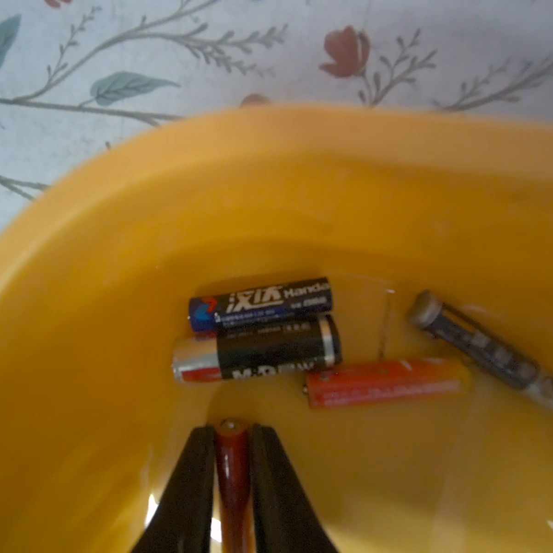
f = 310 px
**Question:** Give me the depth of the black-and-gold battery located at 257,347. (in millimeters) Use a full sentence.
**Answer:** The camera depth at the black-and-gold battery located at 257,347 is 90 millimeters.

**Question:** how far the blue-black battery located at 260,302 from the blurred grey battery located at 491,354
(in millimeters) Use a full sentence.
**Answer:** As the crow flies, the blue-black battery located at 260,302 to the blurred grey battery located at 491,354 is 67 millimeters.

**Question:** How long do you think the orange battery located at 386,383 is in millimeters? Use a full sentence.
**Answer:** At its longest, the orange battery located at 386,383 measures roughly 45 millimeters.

